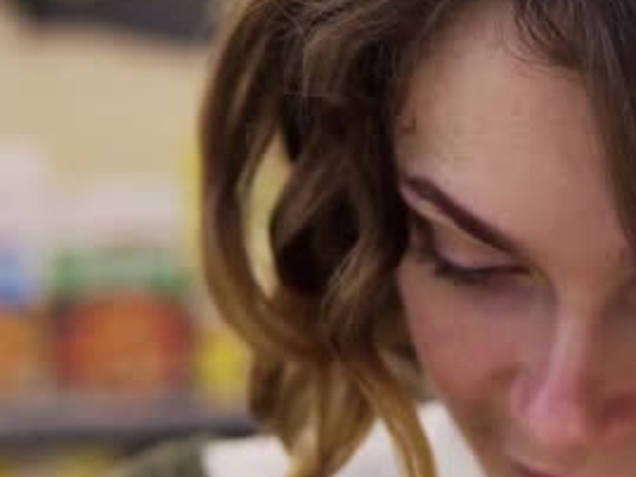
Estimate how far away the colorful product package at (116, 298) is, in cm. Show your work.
Edges: (118, 178), (126, 393)
Real size ≈ 28.1 cm
Apparent size = √((126 - 118)² + (393 - 178)²) = 215 px
Focal length ≈ 1590 px
Distance = focal length · real size / apparent size = 1590 · 28.1 / 215 = 207.8 cm
